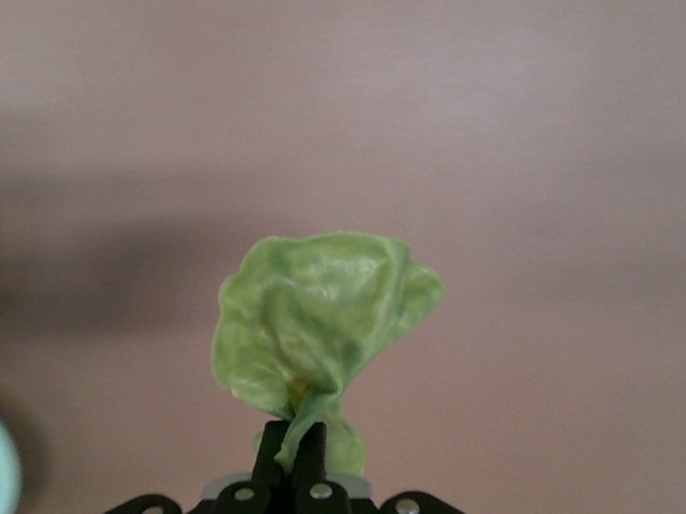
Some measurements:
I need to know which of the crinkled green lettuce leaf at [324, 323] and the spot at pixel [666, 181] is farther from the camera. spot at pixel [666, 181]
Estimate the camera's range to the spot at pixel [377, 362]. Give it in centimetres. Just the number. 47.2
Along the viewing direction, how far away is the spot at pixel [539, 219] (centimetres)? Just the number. 45.4
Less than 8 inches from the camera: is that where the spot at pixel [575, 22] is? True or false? false
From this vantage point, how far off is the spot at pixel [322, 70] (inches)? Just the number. 16.0
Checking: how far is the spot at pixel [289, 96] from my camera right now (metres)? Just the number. 0.410
